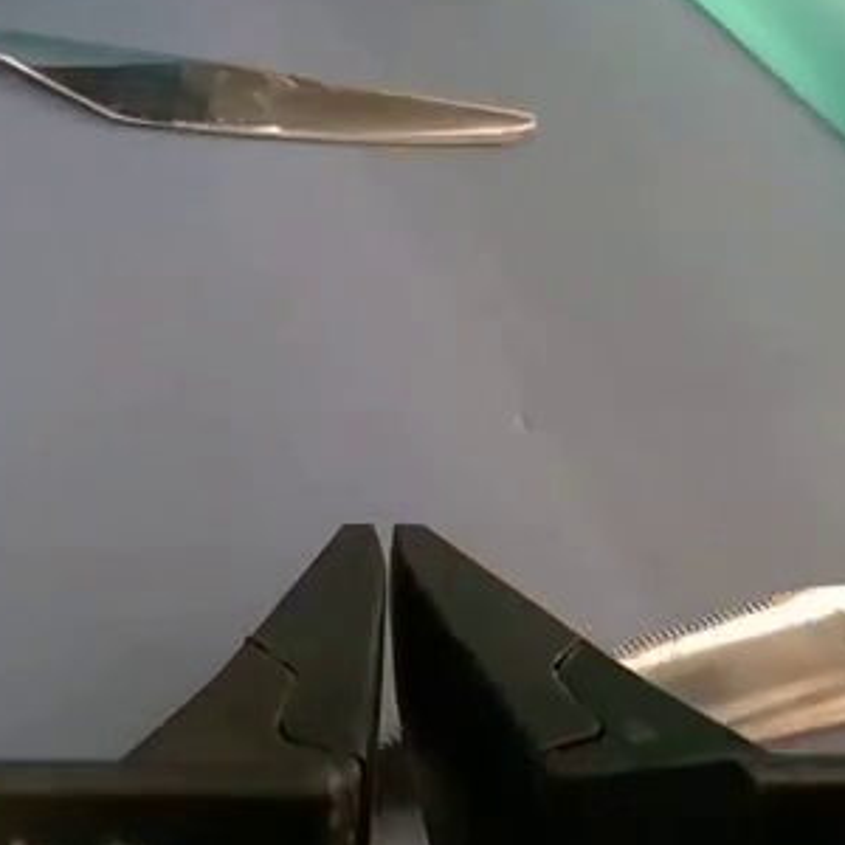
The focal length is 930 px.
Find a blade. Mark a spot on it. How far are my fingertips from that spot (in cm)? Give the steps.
Where the fingertips would meet: at (404, 577), depth ≈ 10.9 cm
Blade: at (147, 88), depth ≈ 18.6 cm
Forward = object depth − fingertip depth = 18.6 − 10.9 = 7.7 cm
Right of the fingertips ≈ -4.4 cm
Down from the fingertips ≈ -8.6 cm
Straight-line distance = √(forward² + right² + down²) = √(7.7² + (-4.4)² + (-8.6)²) = 12.4 cm
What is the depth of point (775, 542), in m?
0.142
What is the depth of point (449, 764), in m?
0.082
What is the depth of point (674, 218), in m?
0.181
